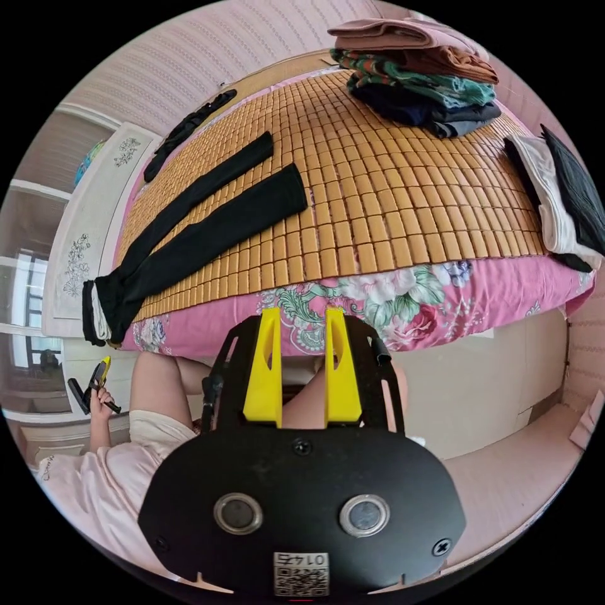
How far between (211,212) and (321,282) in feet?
1.25

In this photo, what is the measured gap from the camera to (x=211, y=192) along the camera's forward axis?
0.41 metres

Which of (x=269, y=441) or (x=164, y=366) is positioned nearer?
(x=269, y=441)

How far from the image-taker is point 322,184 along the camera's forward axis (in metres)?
0.29

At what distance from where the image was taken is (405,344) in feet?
0.83

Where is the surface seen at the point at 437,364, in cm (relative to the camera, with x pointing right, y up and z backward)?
(65.8, -27.6, -69.3)

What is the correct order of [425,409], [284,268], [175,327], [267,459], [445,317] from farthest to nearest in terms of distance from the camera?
[425,409] → [175,327] → [284,268] → [445,317] → [267,459]

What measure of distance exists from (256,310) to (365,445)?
0.979 feet

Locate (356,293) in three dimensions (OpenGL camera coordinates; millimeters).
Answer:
(81, 21, -259)

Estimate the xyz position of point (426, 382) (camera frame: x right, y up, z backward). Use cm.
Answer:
(61.4, -36.5, -70.2)

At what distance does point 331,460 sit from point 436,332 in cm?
27.1

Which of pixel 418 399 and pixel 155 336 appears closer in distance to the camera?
pixel 155 336

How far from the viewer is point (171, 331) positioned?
0.43 metres

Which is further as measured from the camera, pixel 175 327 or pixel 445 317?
pixel 175 327

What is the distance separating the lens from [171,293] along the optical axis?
1.423 ft

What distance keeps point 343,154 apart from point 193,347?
0.58m

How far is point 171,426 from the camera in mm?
371

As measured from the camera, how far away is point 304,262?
28.9 cm

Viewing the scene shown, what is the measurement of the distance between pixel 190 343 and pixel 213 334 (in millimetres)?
113

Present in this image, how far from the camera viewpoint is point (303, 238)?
29.2cm

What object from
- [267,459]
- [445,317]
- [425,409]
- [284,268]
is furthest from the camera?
[425,409]

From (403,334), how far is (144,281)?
776mm

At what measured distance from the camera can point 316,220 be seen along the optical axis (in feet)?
0.95
